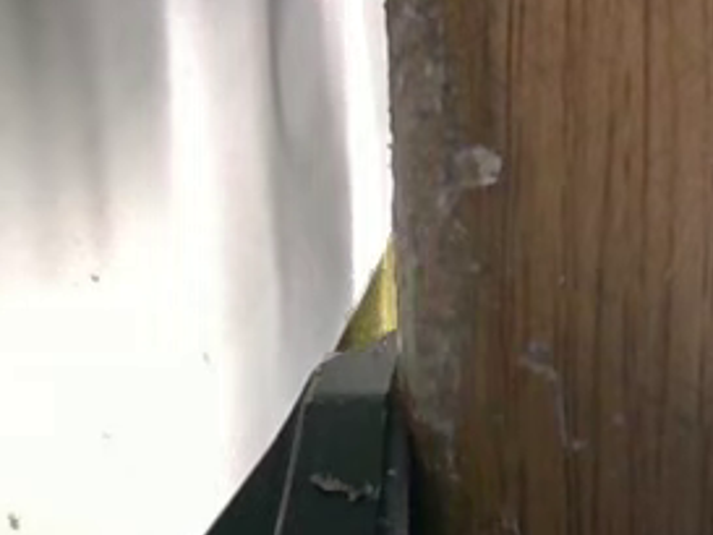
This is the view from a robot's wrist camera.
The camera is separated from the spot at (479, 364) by 7 cm.
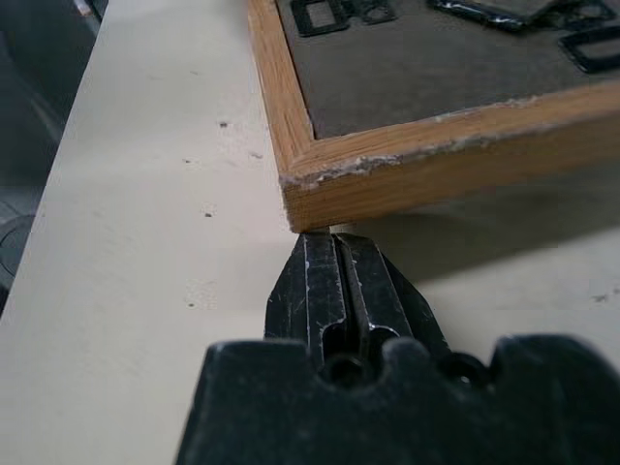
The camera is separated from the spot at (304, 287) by 8 cm.
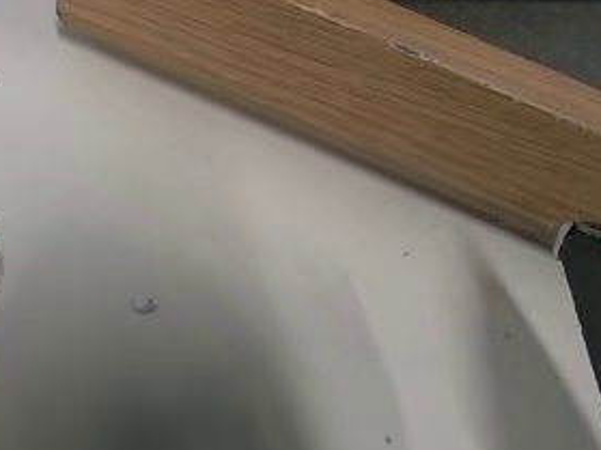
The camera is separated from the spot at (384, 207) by 13 cm.
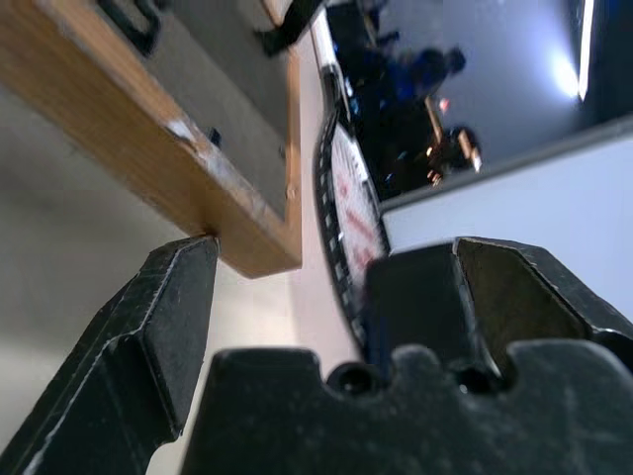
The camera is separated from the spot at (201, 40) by 12 cm.
